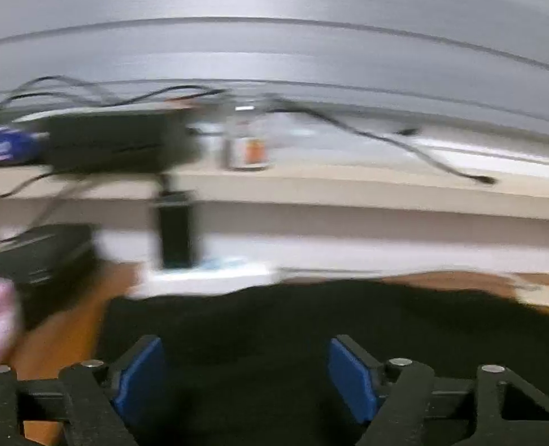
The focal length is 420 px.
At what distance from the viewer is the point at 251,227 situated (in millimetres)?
459

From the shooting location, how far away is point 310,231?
0.463m

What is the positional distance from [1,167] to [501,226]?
0.601m

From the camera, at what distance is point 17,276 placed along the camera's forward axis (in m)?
0.297

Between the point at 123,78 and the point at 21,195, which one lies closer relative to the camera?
the point at 21,195

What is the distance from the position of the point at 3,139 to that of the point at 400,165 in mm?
465

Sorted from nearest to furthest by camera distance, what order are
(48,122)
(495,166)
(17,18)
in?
1. (48,122)
2. (17,18)
3. (495,166)

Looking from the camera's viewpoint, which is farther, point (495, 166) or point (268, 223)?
point (495, 166)

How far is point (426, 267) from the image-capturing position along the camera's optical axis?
18.91 inches

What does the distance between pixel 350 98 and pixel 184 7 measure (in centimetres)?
22.8

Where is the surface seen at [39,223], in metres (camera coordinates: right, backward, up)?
(-0.247, -0.399, 0.001)

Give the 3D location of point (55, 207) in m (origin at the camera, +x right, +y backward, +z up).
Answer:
(-0.227, -0.400, 0.018)

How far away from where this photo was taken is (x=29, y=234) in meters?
0.369

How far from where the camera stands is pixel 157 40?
461 mm

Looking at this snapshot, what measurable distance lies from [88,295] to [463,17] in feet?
1.804

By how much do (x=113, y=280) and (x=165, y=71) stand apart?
0.826 ft

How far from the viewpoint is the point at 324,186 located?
1.331ft

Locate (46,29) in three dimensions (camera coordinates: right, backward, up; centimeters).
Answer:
(-28.7, -44.5, 25.3)

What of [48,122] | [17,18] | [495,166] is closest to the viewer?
[48,122]

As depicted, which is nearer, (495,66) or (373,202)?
(373,202)

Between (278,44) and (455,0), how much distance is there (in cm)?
24.2

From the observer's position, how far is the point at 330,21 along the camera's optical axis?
18.23 inches

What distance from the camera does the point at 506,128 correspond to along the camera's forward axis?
507 millimetres
